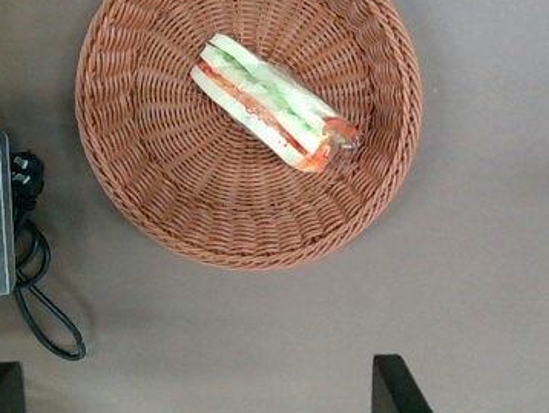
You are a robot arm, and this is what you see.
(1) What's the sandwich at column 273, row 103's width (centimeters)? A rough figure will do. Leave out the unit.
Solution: 5
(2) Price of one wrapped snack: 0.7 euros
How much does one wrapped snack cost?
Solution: One wrapped snack costs 0.7 euros.
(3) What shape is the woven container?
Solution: Round, like a shallow bowl
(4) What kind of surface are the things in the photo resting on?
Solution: They are on a plain, smooth grey surface.
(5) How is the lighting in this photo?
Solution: The lighting is fairly even and soft, with only faint shadows.
